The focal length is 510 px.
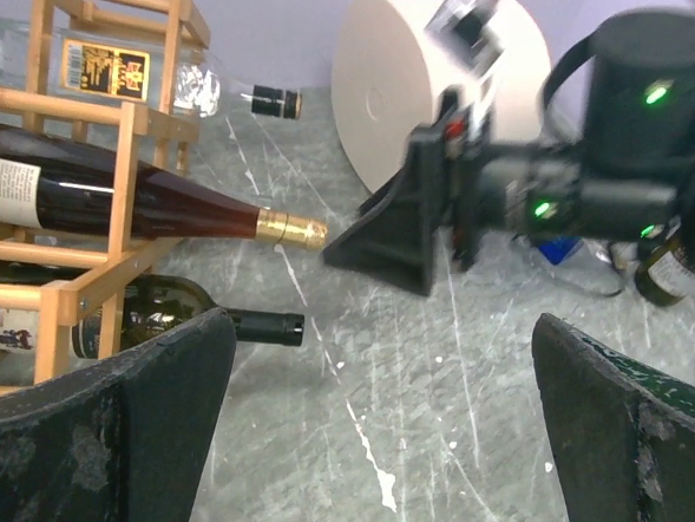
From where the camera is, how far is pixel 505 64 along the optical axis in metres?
0.53

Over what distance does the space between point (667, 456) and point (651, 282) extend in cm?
69.7

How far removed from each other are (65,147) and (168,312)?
14.9 cm

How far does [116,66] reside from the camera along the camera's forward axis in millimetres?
497

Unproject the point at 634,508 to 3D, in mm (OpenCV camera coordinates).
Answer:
(49, 42, 82)

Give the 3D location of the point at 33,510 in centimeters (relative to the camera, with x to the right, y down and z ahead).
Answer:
(-4.1, 3.3, 7.2)

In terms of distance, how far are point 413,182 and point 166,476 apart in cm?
19.7

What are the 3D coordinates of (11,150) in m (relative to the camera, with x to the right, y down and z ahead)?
(-0.243, -0.081, 0.397)

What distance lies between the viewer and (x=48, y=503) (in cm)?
7.4

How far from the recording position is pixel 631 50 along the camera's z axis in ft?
0.69

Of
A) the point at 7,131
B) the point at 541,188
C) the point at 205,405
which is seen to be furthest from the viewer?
the point at 7,131

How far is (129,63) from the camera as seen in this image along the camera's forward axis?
1.634 ft

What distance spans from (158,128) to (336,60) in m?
0.32

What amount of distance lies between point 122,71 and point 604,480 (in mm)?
528

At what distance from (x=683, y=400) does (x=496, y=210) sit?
213 millimetres

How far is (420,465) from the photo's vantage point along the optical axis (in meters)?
0.49

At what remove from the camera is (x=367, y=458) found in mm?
491

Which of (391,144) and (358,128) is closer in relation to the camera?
(391,144)

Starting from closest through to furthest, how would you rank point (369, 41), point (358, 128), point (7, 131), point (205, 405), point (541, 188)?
point (205, 405), point (541, 188), point (7, 131), point (369, 41), point (358, 128)

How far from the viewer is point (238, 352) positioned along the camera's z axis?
0.53 meters

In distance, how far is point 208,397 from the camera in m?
0.13

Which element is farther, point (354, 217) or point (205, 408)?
point (354, 217)

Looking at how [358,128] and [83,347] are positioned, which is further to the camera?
[358,128]
